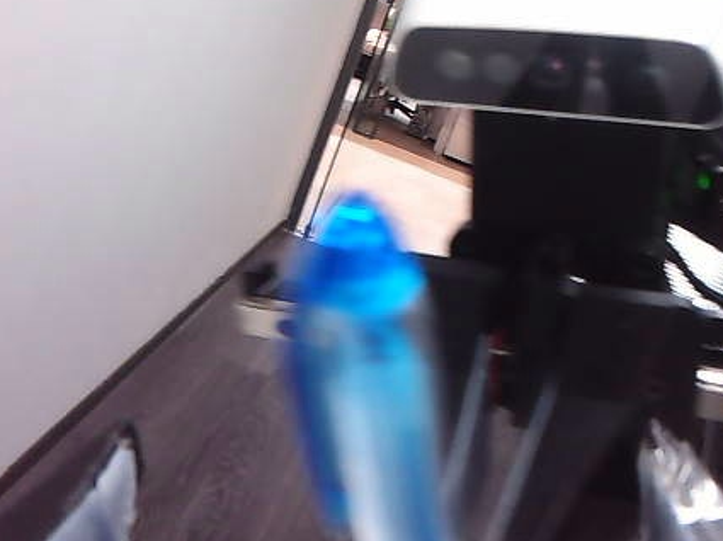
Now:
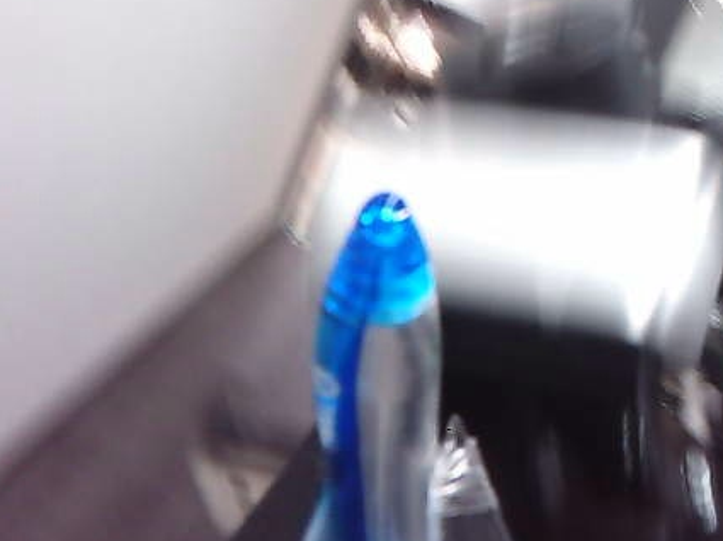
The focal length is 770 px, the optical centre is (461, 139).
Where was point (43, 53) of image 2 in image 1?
[55, 67]
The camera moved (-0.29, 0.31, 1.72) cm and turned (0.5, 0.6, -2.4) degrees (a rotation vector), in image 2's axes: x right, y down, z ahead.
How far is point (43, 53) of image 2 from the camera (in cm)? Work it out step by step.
Match in image 1: (55, 67)
Lens distortion: small
Corrected for the turn = (55, 67) rotated by (-0.5, -0.6, 2.4) degrees = (48, 56)
Disparity in x = 48 - 43 = 5 px, too small to triangulate
Estimated depth ≈ 91.8 cm
